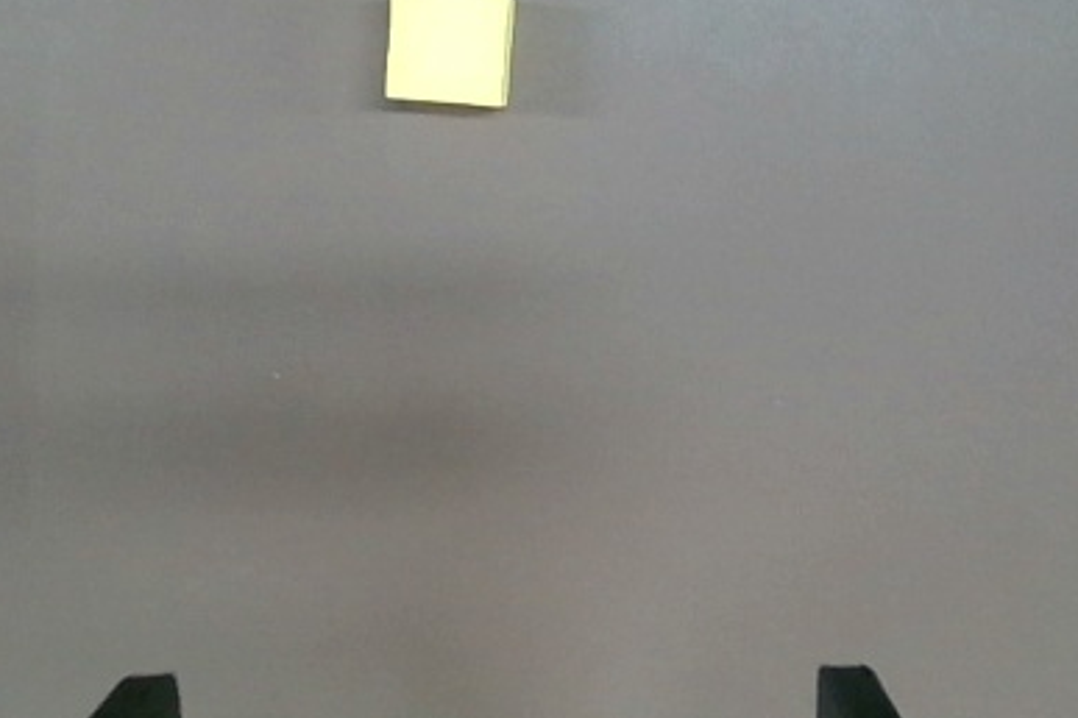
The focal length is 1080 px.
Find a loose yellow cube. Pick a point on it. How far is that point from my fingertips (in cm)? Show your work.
Where the fingertips would meet: at (501, 688), depth ≈ 16.4 cm
Loose yellow cube: at (452, 48), depth ≈ 56.2 cm
Ahead = object depth − fingertip depth = 56.2 − 16.4 = 39.8 cm
Right of the fingertips ≈ -5.1 cm
Down from the fingertips ≈ -18.9 cm
Distance = √(ahead² + right² + down²) = √(39.8² + (-5.1)² + (-18.9)²) = 44.4 cm
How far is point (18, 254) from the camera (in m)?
0.645
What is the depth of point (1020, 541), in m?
0.670
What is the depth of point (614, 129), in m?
0.627
